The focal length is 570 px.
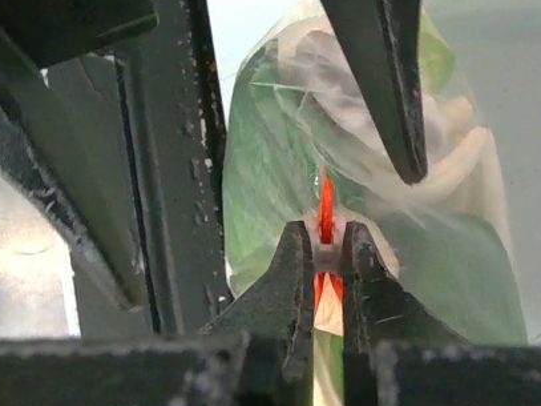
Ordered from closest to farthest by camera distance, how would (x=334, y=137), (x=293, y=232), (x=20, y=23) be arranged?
(x=293, y=232), (x=20, y=23), (x=334, y=137)

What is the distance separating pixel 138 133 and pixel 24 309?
0.523 ft

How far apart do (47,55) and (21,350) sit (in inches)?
6.14

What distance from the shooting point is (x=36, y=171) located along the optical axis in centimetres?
13.5

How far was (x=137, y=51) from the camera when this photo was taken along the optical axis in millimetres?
428

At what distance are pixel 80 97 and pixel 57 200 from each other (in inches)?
12.71

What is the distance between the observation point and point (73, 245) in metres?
0.146

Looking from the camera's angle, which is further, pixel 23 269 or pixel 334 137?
pixel 23 269

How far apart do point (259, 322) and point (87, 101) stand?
38.8cm

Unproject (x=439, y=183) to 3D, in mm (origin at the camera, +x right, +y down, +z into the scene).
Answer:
(60, -7, 199)

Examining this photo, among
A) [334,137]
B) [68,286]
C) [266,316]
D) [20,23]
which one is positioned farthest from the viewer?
[68,286]

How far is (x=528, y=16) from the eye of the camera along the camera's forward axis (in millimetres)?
351

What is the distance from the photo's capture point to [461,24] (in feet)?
1.191

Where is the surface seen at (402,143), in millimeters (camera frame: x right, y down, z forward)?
(37, -17, 158)

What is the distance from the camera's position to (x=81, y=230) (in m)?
0.145

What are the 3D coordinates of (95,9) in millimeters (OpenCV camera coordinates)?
(-49, -54, 163)

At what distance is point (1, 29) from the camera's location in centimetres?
15.5

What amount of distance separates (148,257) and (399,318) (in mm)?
360

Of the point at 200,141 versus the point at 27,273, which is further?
the point at 27,273

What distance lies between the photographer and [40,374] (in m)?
0.036

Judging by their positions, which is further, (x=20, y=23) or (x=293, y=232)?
(x=20, y=23)

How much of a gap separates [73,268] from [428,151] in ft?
1.058

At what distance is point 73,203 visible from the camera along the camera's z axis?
14.3 centimetres
